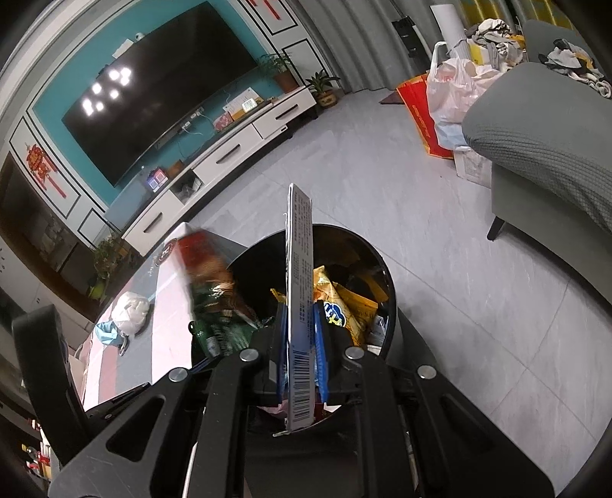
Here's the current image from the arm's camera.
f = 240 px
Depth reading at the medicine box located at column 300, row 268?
Estimated at 12.2 centimetres.
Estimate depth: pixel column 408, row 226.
Its depth is about 72.0 centimetres.
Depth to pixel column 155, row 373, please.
Its depth is about 24.7 centimetres.
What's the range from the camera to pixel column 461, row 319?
46.1 centimetres, roughly.
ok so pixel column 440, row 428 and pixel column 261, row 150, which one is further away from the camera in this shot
Pixel column 261, row 150.
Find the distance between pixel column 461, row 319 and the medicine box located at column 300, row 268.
~53.9 centimetres
